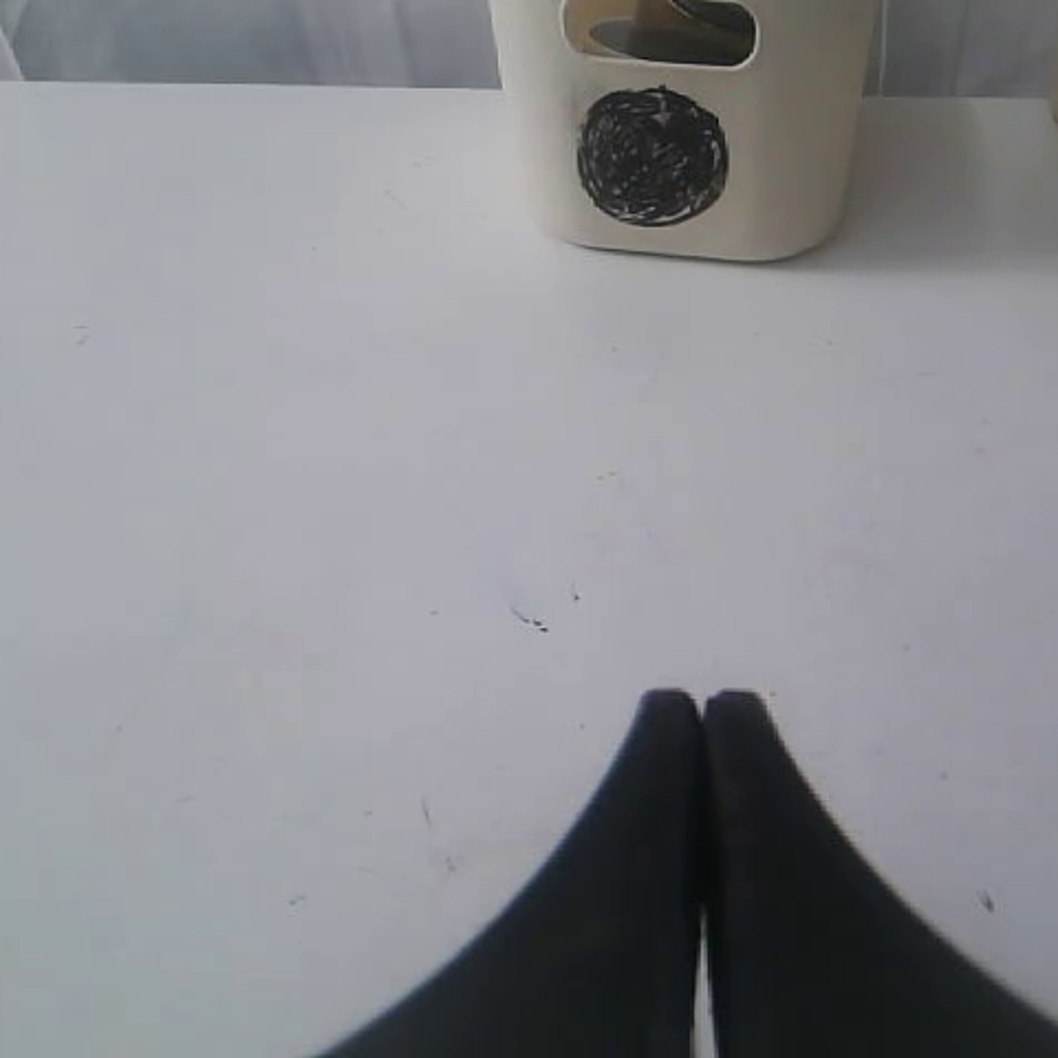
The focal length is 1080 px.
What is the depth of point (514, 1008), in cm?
6.3
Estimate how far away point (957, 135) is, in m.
0.630
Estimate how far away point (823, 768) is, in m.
0.288
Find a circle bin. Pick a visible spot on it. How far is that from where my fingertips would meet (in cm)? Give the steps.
Where the fingertips would meet: at (701, 769), depth ≈ 12.0 cm
Circle bin: at (686, 126), depth ≈ 45.2 cm
Ahead = object depth − fingertip depth = 45.2 − 12.0 = 33.2 cm
Right of the fingertips ≈ -0.1 cm
Down from the fingertips ≈ -17.9 cm
Total distance = √(ahead² + right² + down²) = √(33.2² + (-0.1)² + (-17.9)²) = 37.7 cm
